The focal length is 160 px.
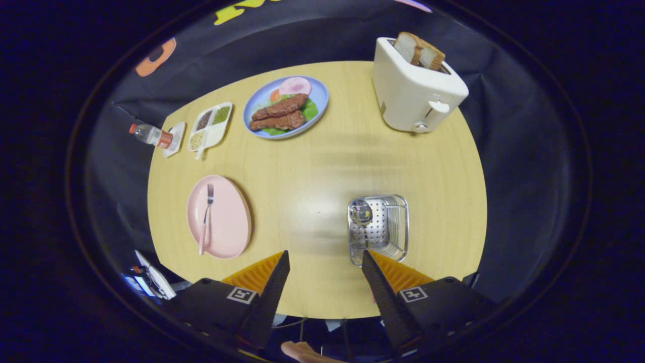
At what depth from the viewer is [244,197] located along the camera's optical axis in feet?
0.985

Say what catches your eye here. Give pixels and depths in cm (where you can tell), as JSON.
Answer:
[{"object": "wire cutlery holder", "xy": [379, 229]}, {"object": "desk", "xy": [312, 166], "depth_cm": 31.5}, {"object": "pink plate", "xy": [229, 226], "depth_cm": 30.3}]

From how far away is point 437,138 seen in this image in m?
0.293

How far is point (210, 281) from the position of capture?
0.198 feet

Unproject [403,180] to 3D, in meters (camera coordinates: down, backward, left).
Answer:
(-0.011, -0.290, -0.148)

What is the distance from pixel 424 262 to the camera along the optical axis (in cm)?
25.1

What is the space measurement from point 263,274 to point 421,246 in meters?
0.294

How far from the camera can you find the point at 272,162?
12.84 inches

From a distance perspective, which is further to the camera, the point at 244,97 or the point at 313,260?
the point at 244,97

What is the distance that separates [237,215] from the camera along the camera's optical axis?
30.4cm

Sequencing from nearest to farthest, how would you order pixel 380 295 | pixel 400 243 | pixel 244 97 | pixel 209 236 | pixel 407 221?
pixel 380 295
pixel 407 221
pixel 400 243
pixel 209 236
pixel 244 97

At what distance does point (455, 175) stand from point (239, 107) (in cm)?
59.2

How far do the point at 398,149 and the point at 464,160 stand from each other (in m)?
0.186

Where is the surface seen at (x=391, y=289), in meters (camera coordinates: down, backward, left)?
(0.072, -0.072, -0.039)

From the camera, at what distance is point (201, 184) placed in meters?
0.307

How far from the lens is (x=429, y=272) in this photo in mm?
243

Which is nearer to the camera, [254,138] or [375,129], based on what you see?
[375,129]

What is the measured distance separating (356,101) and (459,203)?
0.355m
